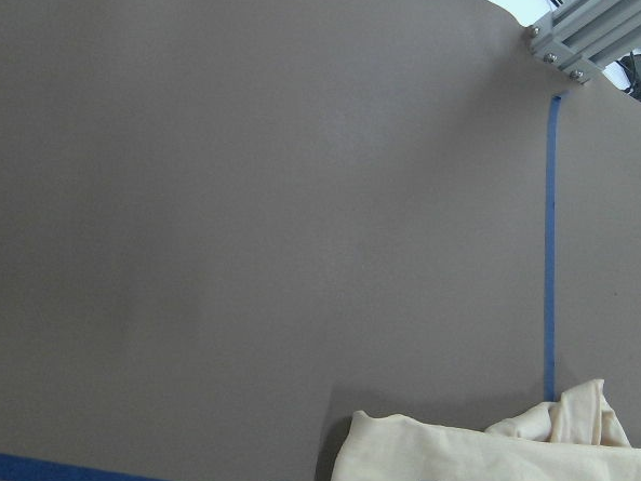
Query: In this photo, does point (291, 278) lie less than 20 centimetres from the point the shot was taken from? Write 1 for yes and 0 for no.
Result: 0
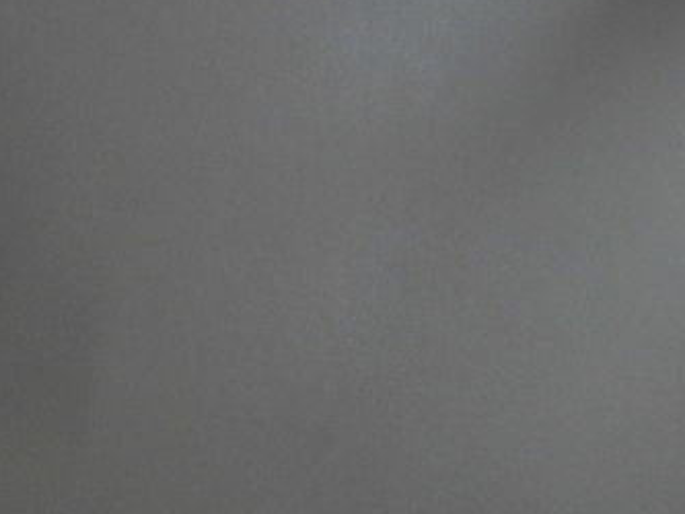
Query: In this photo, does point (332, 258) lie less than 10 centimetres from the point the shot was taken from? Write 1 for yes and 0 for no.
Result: 0
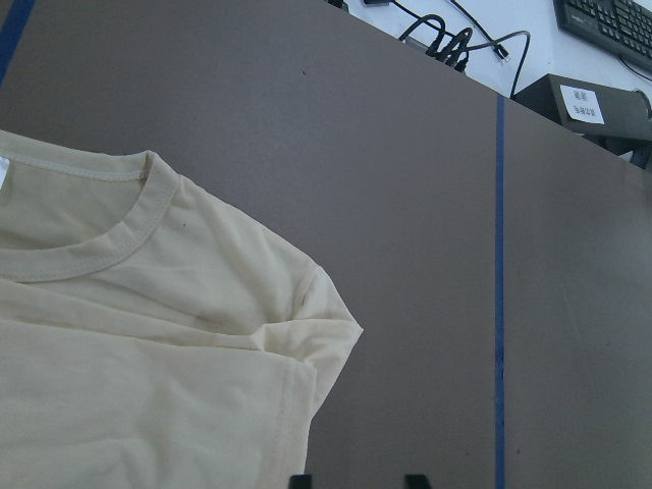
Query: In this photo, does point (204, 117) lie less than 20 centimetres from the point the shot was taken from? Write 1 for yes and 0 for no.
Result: 0
